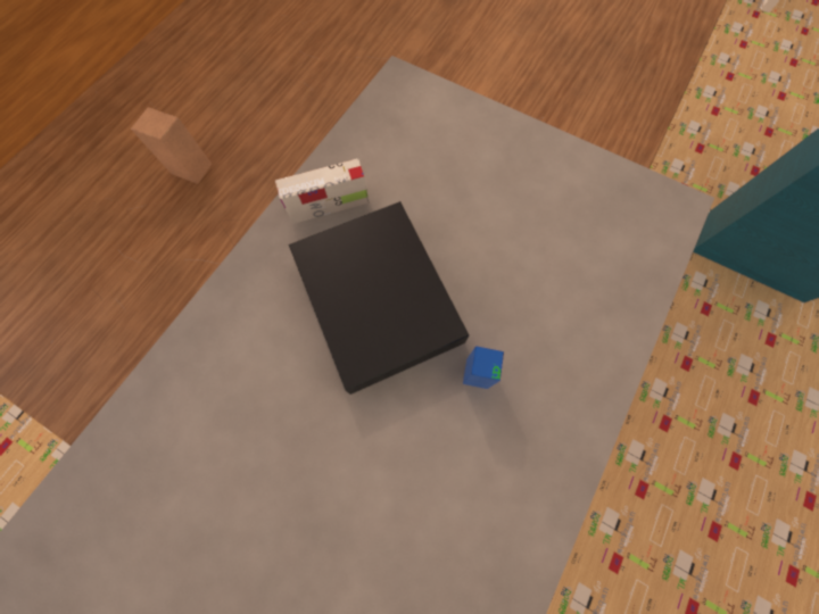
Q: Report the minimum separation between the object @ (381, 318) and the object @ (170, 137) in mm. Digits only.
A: 139
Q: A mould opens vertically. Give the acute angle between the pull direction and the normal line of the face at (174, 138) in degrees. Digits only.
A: 90
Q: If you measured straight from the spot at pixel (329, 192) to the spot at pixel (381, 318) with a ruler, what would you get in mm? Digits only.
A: 131
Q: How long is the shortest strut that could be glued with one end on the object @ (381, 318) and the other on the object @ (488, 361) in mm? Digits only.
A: 13
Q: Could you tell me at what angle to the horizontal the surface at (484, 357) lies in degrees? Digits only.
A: 0
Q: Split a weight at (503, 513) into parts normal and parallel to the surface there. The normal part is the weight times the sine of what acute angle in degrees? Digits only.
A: 90
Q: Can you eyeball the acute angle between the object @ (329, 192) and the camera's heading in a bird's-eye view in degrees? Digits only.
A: 73
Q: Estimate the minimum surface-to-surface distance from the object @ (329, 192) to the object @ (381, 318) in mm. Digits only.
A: 29
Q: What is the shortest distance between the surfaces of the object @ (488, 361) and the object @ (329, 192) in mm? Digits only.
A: 183
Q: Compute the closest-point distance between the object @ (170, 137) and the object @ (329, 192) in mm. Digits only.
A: 100
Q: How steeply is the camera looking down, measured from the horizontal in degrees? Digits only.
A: 71
